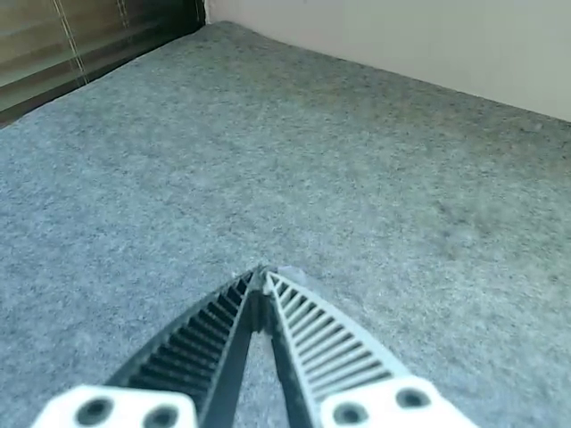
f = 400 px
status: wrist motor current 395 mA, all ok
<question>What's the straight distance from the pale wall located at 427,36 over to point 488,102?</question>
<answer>roughly 0.095 m</answer>
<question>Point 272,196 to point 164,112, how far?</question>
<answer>Just about 0.173 m.</answer>
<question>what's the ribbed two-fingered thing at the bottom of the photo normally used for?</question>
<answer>it's a gripper, used for grabbing and holding objects.</answer>
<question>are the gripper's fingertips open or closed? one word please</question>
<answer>closed</answer>
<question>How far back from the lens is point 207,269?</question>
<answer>I'd say 0.283 m.</answer>
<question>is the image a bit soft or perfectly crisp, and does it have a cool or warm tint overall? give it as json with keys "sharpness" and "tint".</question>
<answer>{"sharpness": "a bit soft", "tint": "cool"}</answer>
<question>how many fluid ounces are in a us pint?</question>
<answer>there are 16 us fluid ounces in a us pint.</answer>
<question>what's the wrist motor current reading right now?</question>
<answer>the wrist motor current is 395 mA.</answer>
